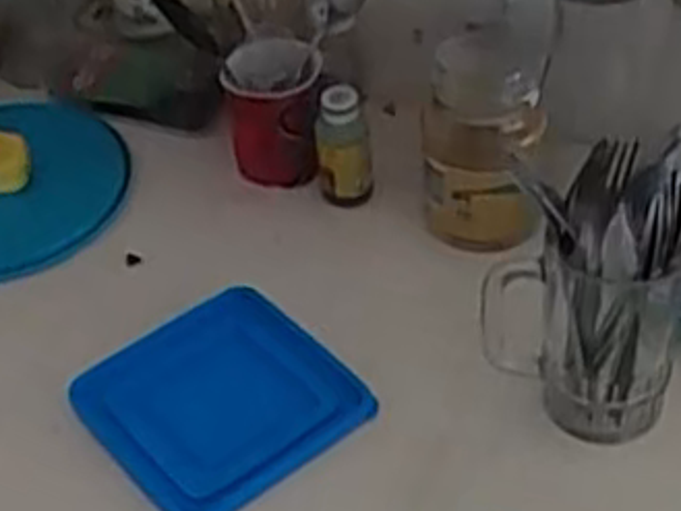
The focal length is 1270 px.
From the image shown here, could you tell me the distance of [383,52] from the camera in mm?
913

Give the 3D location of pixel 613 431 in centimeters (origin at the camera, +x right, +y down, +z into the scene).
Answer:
(15.3, 9.9, 71.7)

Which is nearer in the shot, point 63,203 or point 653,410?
point 653,410

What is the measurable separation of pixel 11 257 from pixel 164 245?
10.7 cm

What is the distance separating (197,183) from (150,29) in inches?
4.45

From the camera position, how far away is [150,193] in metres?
0.92

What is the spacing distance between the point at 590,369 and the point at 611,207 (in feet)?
0.32

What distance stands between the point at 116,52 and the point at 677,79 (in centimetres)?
39.6

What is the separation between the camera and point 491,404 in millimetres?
740

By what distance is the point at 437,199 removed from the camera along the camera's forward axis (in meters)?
0.82

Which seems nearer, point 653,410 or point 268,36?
point 653,410

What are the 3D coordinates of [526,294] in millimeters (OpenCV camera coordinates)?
(100, 21, 684)

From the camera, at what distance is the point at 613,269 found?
69.7 cm

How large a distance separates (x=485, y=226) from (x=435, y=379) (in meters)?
0.12

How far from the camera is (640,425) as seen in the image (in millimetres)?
717

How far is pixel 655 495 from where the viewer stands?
0.69 m

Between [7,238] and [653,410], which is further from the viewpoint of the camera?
[7,238]

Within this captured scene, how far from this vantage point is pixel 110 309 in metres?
0.85

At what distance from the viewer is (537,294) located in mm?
682

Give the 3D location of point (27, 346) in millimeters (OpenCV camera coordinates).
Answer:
(-204, 59, 826)

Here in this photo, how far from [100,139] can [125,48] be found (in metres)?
0.07
